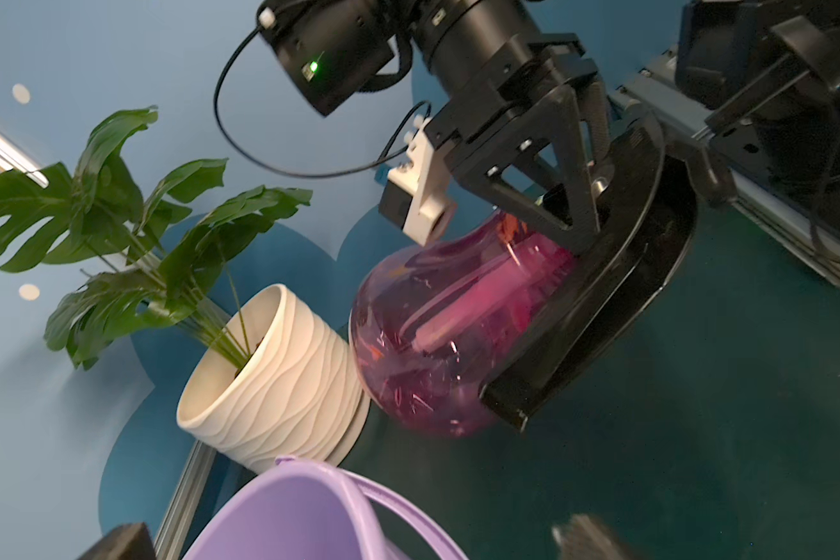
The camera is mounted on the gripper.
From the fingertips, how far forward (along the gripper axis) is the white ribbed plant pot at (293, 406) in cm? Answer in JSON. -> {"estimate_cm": 29.0}
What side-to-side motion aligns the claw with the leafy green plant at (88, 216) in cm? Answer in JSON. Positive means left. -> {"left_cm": 27.1}
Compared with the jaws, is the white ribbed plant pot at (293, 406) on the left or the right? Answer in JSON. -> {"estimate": "left"}
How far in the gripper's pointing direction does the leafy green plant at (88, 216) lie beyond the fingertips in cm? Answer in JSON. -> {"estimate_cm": 34.9}
